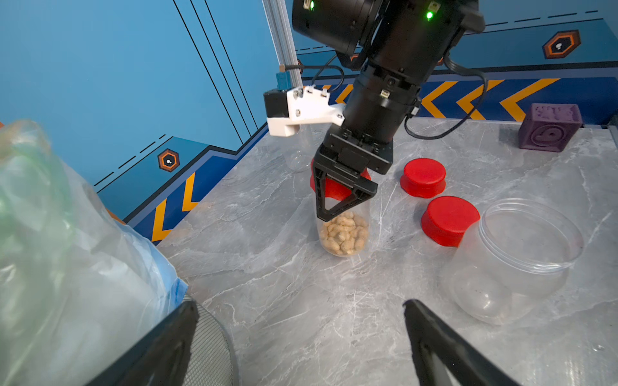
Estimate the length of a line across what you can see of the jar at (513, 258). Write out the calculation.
Real size ≈ 13.9 cm
Edges: (478, 319), (545, 205)
Size in pixels = √((545 − 478)² + (319 − 205)²) = 132 px
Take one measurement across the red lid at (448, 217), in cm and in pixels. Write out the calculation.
Real size ≈ 7.3 cm
Edges: (432, 238), (463, 199)
Size in pixels = √((463 − 432)² + (238 − 199)²) = 50 px
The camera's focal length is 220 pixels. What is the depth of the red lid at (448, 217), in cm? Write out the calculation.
Distance from the camera = focal length × real size ÷ size in pixels = 220 × 7.3 ÷ 50 = 32.1 cm
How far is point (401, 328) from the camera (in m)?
0.262
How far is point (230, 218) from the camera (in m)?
0.457
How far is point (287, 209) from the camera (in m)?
0.435
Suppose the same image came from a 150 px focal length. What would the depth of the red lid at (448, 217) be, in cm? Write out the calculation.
Distance from the camera = focal length × real size ÷ size in pixels = 150 × 7.3 ÷ 50 = 21.9 cm
